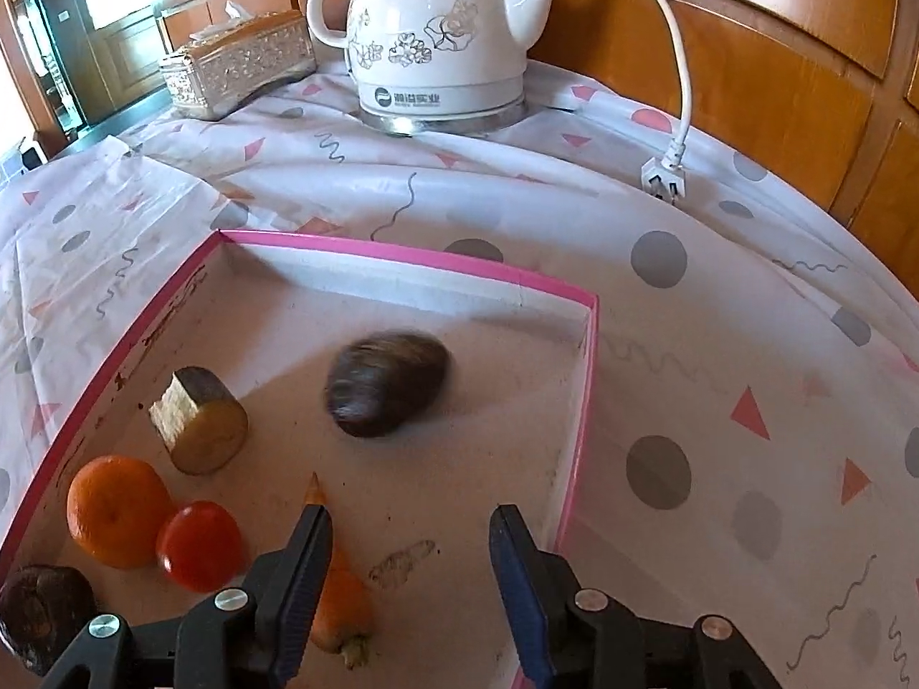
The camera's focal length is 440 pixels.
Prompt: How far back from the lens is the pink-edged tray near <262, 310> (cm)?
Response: 19.8 cm

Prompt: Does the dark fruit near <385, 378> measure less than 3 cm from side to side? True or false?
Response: false

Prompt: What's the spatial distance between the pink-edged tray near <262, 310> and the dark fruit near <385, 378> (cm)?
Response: 9.0 cm

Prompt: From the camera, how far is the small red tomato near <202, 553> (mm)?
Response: 118 mm

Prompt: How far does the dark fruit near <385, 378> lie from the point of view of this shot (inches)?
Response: 5.7 in

